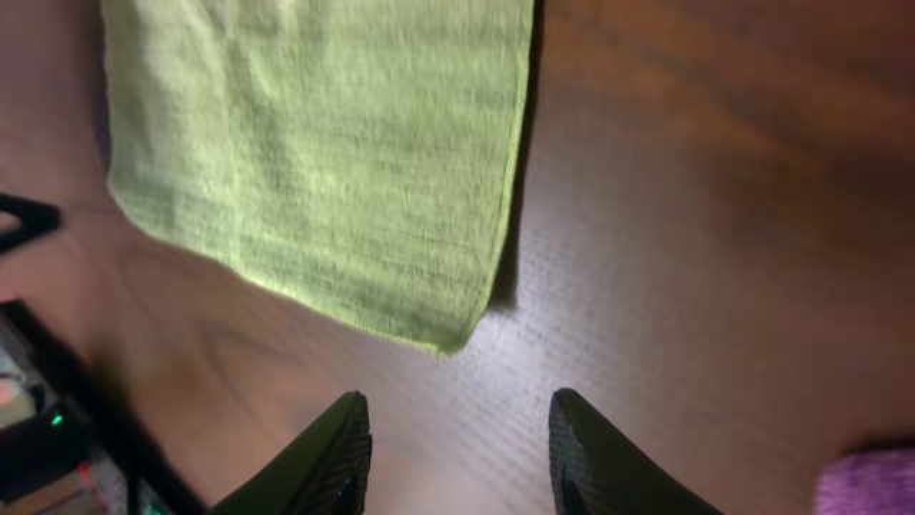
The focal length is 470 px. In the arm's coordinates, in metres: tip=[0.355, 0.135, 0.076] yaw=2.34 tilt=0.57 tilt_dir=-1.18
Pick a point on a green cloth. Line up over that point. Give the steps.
Green cloth: at (316, 115)
Going straight down, the gripper lands at: (577, 305)
Error right in the picture ≈ -0.127 m
Error up in the picture ≈ 0.070 m
Picture right, in the arm's axes = (cos(yaw), sin(yaw)) = (cos(2.34), sin(2.34)) = (-0.696, 0.718)
Picture up, in the arm's axes = (-sin(yaw), cos(yaw)) = (-0.718, -0.696)
Move = error right × picture right + error up × picture up = -0.127 × (-0.696, 0.718) + 0.070 × (-0.718, -0.696) = (0.038, -0.140) m
Goal = tip + move = (0.355, 0.135) + (0.038, -0.140) = (0.393, -0.005) m
Distance to move = √(0.038² + (-0.140)²) = 0.145 m
Already lined up (within 0.02 m)? 0.145 ≥ 0.02, so no
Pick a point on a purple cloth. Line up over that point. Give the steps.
Purple cloth: at (865, 487)
Going straight down, the gripper lands at: (577, 305)
Error right in the picture ≈ 0.083 m
Error up in the picture ≈ -0.033 m
Picture right, in the arm's axes = (cos(yaw), sin(yaw)) = (cos(2.34), sin(2.34)) = (-0.696, 0.718)
Picture up, in the arm's axes = (-sin(yaw), cos(yaw)) = (-0.718, -0.696)
Move = error right × picture right + error up × picture up = 0.083 × (-0.696, 0.718) + (-0.033) × (-0.718, -0.696) = (-0.034, 0.083) m
Goal = tip + move = (0.355, 0.135) + (-0.034, 0.083) = (0.321, 0.218) m
Distance to move = √((-0.034)² + 0.083²) = 0.090 m
Already lined up (within 0.02 m)? 0.090 ≥ 0.02, so no
